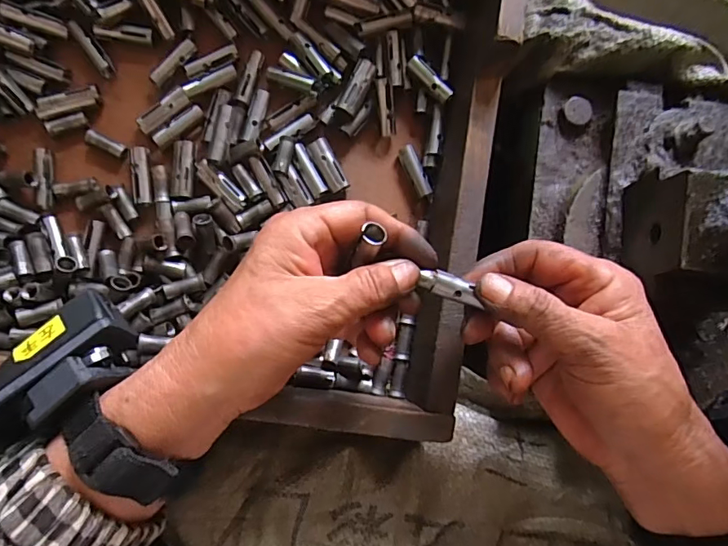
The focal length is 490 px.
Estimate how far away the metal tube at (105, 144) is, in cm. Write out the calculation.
Edge pixels: (84, 134), (126, 154)
Physical size: about 3.0 cm
Apparent size = sqrt((126 - 84)^2 + (154 - 134)^2) = 47 px
Distance = focal length * physical size / apparent size = 490 * 3.0 / 47 = 31.3 cm
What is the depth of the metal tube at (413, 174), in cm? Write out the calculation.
Edge pixels: (403, 146), (428, 198)
Physical size: about 4.0 cm
Apparent size = sqrt((428 - 403)^2 + (198 - 146)^2) = 58 px
Distance = focal length * physical size / apparent size = 490 * 4.0 / 58 = 33.8 cm
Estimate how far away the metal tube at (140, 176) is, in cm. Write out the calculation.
Edge pixels: (138, 146), (142, 205)
Physical size: about 3.9 cm
Apparent size = sqrt((142 - 138)^2 + (205 - 146)^2) = 59 px
Distance = focal length * physical size / apparent size = 490 * 3.9 / 59 = 32.4 cm
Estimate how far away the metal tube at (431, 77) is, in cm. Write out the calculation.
Edge pixels: (409, 59), (448, 99)
Physical size: about 3.8 cm
Apparent size = sqrt((448 - 409)^2 + (99 - 59)^2) = 56 px
Distance = focal length * physical size / apparent size = 490 * 3.8 / 56 = 33.2 cm
